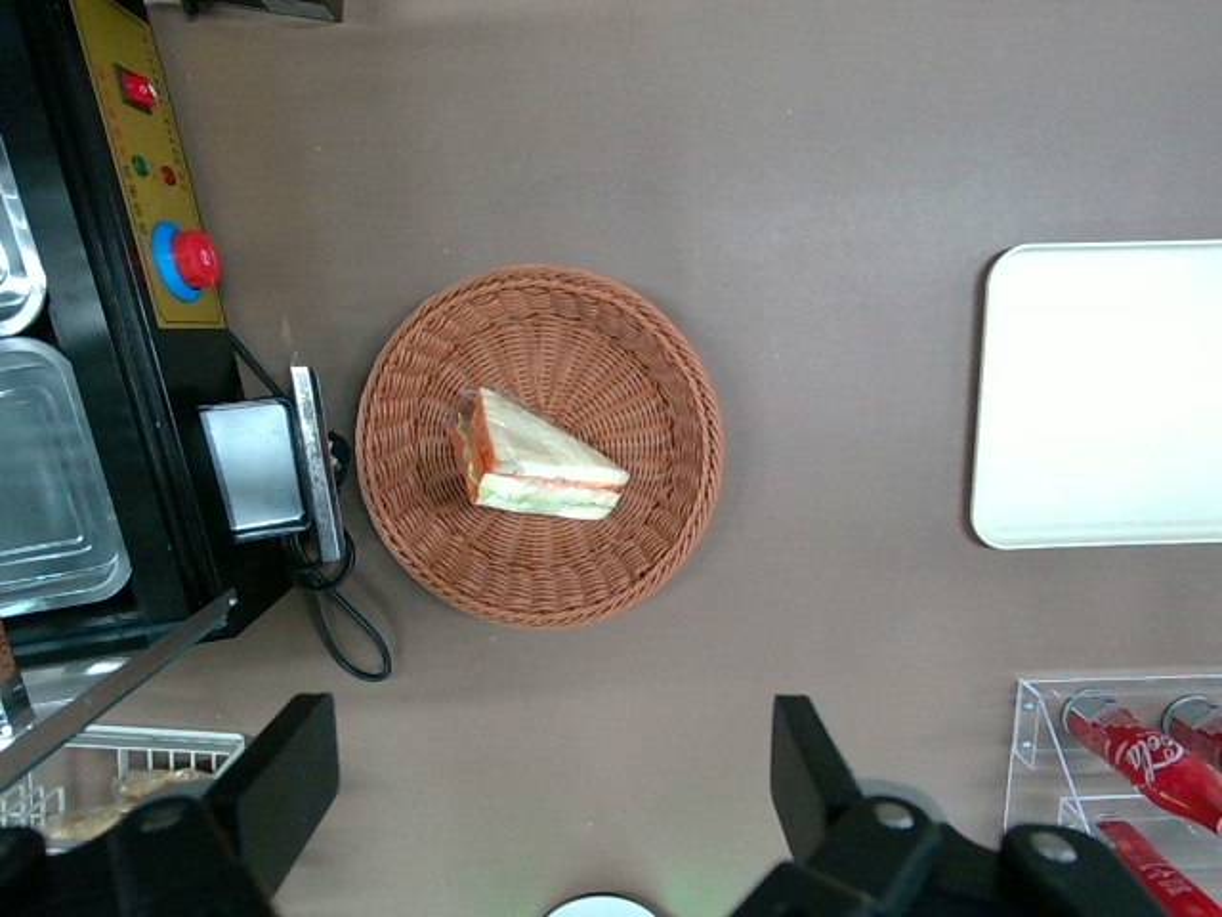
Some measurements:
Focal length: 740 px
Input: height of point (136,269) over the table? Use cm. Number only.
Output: 12.3
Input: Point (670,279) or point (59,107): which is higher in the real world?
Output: point (59,107)
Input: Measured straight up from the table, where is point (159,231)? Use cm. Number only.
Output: 9.0
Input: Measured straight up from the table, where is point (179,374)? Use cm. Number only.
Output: 10.0
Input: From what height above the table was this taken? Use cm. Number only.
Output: 63.8
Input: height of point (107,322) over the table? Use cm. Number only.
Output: 13.6
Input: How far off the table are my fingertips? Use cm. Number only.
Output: 48.8
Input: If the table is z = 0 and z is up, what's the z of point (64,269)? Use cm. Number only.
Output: 13.7
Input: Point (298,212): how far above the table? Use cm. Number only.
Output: 0.0
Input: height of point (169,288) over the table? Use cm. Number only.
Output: 9.3
